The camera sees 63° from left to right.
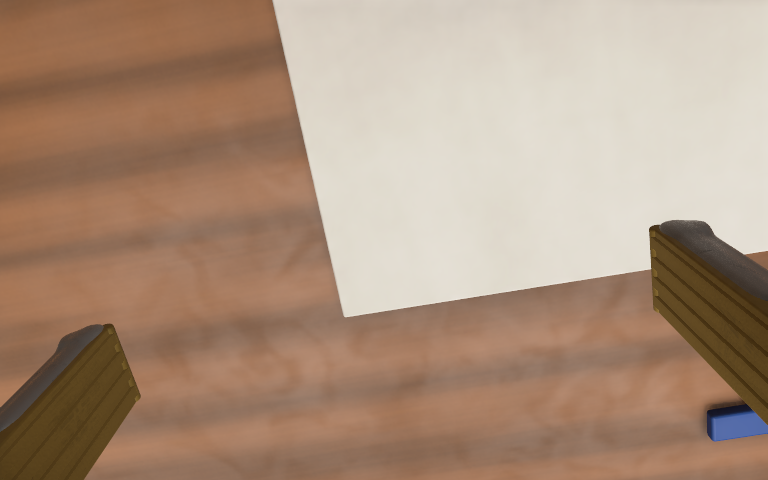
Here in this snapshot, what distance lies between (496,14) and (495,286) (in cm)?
13.4

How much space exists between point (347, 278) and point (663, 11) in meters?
0.195

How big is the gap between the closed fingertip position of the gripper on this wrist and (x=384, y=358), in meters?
0.182

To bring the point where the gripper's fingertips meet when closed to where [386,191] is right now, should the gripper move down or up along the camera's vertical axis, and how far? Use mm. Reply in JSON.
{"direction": "up", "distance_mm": 44}

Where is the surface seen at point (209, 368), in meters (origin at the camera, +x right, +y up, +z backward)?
(-0.098, -0.072, -0.351)

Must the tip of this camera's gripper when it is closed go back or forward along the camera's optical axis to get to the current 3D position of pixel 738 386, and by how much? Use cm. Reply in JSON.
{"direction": "back", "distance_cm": 4.3}

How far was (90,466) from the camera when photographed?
0.495 ft

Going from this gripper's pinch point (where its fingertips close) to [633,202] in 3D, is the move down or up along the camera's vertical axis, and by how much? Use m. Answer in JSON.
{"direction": "up", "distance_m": 0.039}

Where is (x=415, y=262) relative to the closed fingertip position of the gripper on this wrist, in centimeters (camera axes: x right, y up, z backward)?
(1.7, 0.9, -15.3)

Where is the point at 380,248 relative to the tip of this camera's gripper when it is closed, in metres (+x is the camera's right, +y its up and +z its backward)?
(-0.001, 0.016, -0.151)

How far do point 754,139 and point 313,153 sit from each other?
21.2 cm

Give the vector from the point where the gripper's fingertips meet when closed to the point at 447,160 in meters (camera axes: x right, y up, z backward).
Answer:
(0.032, 0.059, -0.134)

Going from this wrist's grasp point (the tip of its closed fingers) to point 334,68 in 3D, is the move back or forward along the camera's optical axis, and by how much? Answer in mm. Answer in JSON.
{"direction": "forward", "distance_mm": 120}

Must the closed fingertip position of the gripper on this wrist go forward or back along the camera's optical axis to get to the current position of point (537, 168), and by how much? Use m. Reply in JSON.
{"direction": "forward", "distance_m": 0.135}

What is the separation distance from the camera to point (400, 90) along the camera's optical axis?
0.966 feet

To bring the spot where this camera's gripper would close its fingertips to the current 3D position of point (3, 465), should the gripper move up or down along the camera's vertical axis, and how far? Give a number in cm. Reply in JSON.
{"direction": "down", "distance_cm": 2.4}

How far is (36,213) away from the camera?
32.0cm

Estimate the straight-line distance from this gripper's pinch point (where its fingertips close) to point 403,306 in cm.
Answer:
16.3

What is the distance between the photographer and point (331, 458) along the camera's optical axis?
372mm

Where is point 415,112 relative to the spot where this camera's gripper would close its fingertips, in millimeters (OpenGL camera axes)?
(16, 81, -127)
